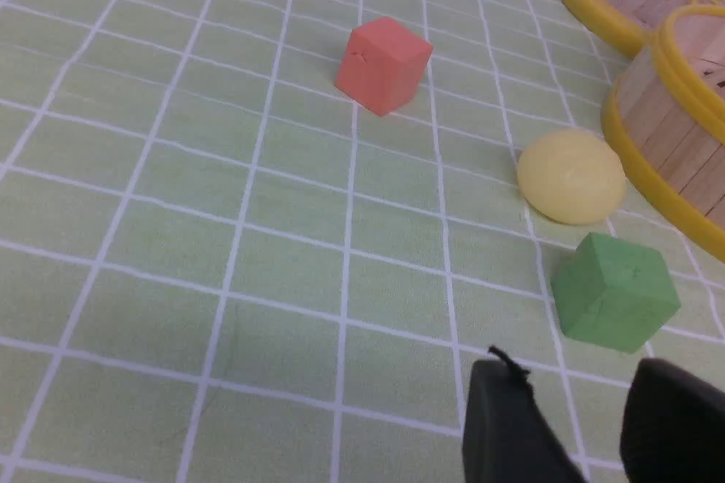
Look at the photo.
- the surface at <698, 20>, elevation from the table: 60 mm
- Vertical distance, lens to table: 199 mm
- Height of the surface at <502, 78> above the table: 0 mm
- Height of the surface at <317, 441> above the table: 0 mm
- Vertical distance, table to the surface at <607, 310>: 22 mm
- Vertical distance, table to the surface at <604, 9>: 18 mm
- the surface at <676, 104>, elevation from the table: 51 mm
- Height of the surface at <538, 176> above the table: 20 mm
